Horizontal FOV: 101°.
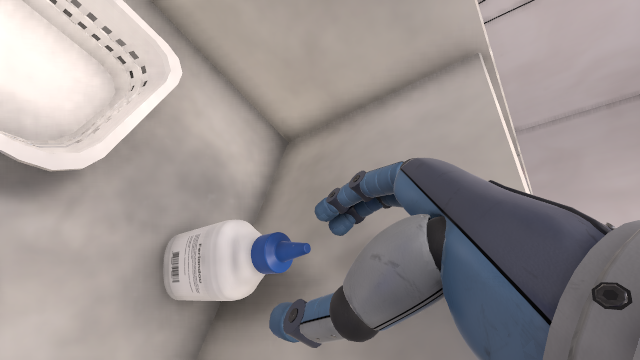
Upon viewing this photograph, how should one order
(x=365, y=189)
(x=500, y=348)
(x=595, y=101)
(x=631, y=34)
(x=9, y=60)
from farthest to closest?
(x=595, y=101), (x=631, y=34), (x=9, y=60), (x=365, y=189), (x=500, y=348)

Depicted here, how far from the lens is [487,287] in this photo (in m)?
0.06

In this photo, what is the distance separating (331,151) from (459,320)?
0.986ft

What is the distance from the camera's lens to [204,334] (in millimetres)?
278

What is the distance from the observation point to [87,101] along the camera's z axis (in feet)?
0.81

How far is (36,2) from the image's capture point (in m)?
0.23

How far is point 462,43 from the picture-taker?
29.0 centimetres

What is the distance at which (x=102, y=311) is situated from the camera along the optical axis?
0.724ft

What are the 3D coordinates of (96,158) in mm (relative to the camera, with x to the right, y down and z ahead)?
(-164, -16, 195)

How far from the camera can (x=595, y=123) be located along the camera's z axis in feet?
5.59

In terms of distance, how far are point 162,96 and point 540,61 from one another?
2.14m

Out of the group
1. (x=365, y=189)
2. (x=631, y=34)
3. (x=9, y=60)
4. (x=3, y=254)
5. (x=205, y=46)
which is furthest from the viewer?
(x=631, y=34)

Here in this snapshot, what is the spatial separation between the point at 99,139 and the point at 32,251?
0.317ft

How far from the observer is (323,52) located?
0.33m

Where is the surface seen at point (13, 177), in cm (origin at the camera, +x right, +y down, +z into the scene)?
(-23.2, -0.2, 20.1)

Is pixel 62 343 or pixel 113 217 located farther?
pixel 113 217

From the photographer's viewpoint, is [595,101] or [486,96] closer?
[486,96]

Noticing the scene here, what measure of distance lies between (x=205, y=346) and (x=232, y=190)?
175mm

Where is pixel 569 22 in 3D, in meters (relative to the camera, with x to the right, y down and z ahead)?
(1.369, -0.864, 1.456)

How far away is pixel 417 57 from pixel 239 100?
254 mm

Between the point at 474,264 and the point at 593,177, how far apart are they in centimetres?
212.9

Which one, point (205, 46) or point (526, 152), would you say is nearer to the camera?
point (205, 46)

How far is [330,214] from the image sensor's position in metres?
0.17
